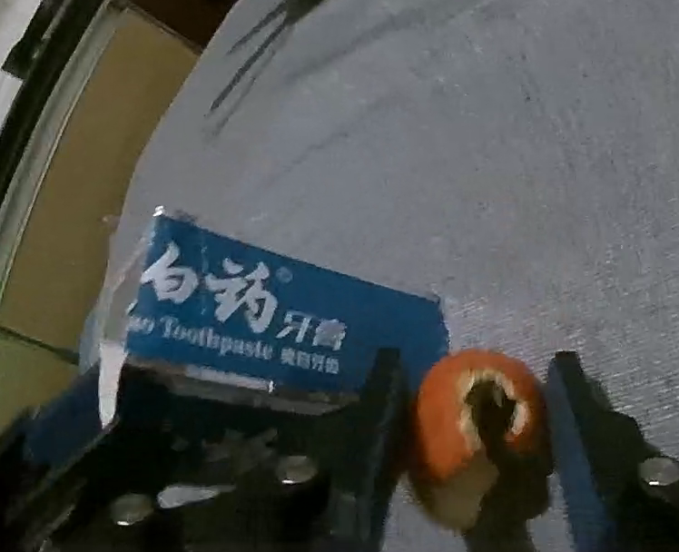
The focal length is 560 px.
By what amount is pixel [538, 289] deeper than pixel [294, 494]?
approximately 2.5 inches
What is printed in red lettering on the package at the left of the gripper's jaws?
The lettering on the package is white, not red, and it includes the word "Toothpaste".
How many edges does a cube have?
A cube has twelve edges.
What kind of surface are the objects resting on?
A grey fabric-like surface.
When you look at this photo, can you tell me which of the two, pixel [211, 208] or pixel [617, 418], is positioned farther away from the camera that took it?
pixel [211, 208]
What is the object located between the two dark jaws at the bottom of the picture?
A rounded orange object with a dark hollow on top.
At what distance from the camera does the point located at [480, 426] appear?
approximately 4.4 inches
